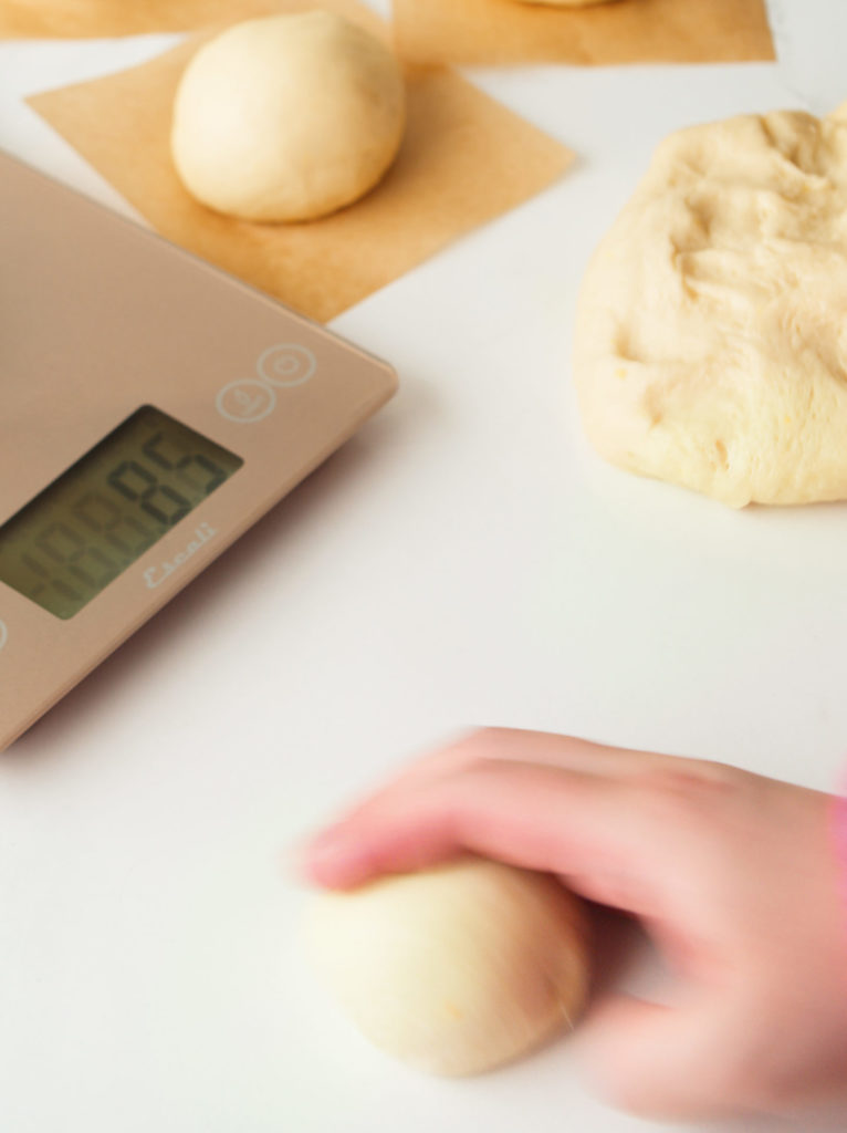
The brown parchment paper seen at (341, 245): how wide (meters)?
0.089 m

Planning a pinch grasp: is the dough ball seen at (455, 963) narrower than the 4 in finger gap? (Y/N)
Y

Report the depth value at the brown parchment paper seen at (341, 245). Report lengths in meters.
0.429 m

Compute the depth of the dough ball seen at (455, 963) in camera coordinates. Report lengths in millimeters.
269 mm

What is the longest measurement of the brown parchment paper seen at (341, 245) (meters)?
0.150 m

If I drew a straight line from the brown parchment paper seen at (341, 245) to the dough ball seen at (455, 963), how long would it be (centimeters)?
22.7 cm

